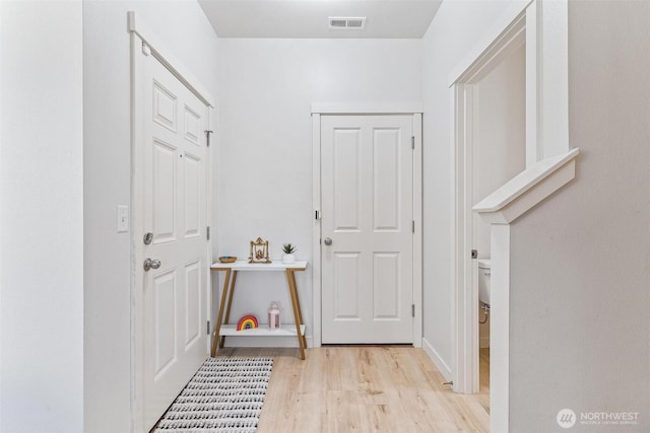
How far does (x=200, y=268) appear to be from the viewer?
263 centimetres

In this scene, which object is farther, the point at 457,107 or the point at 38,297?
the point at 457,107

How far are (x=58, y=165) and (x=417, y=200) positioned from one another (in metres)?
2.41

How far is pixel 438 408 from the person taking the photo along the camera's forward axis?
6.94ft

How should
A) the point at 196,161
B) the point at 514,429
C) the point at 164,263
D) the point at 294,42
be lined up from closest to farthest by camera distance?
the point at 514,429 < the point at 164,263 < the point at 196,161 < the point at 294,42

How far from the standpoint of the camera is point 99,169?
55.5 inches

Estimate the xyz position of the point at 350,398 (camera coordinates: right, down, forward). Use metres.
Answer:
(0.15, 1.04, 2.22)

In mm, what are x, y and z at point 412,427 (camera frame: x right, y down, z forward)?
(435, 1045, 1923)

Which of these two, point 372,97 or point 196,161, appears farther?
point 372,97

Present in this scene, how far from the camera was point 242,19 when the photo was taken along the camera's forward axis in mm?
2814

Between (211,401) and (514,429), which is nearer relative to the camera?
(514,429)

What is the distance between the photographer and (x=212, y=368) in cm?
264

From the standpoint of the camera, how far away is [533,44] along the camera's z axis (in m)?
1.43

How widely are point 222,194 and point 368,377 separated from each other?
5.72 ft

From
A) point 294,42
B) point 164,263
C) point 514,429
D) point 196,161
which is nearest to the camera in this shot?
point 514,429

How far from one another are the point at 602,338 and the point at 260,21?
9.11 feet

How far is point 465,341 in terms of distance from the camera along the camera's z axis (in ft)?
7.52

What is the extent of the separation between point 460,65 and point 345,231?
1.47m

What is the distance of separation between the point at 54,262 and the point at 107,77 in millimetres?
708

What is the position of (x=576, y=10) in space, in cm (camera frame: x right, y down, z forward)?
(76, -63, 118)

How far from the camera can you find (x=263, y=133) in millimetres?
3107

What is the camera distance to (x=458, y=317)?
2.31 m

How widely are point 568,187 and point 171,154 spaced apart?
6.15ft
